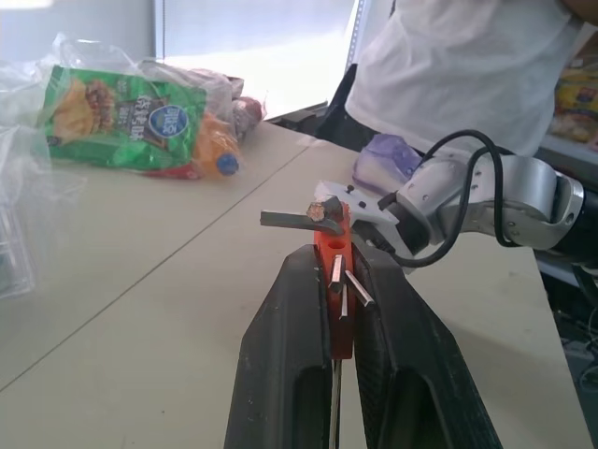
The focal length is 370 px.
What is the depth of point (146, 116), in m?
0.49
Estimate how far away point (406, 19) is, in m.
0.70
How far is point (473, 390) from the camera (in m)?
0.06
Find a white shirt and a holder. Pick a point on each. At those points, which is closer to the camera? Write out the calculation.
White shirt: at (467, 65), depth ≈ 66.5 cm
Holder: at (338, 245), depth ≈ 9.1 cm
Compare the depths: 9.1 < 66.5
Closer to the camera: holder
